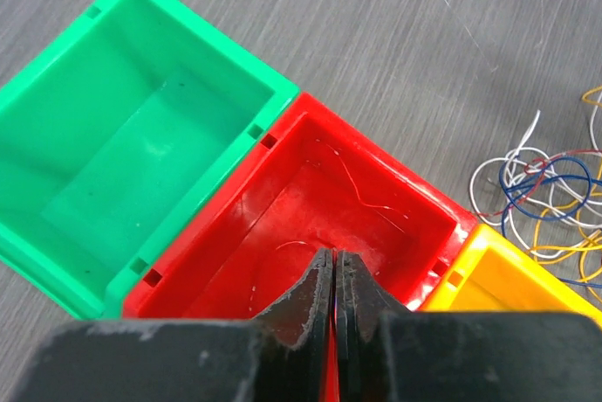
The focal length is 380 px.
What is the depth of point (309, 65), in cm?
29.7
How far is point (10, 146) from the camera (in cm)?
20.7
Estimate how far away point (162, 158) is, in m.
0.271
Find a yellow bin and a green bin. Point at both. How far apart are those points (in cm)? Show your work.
Yellow bin: at (494, 280), depth ≈ 23.9 cm
Green bin: at (121, 127), depth ≈ 27.0 cm
Gap in the image plane ≈ 27.7 cm
Depth gap = 27.0 − 23.9 = 3.1 cm
Straight-line distance = √(gap in the image plane² + depth gap²) = √(27.7² + 3.1²) = 27.9 cm
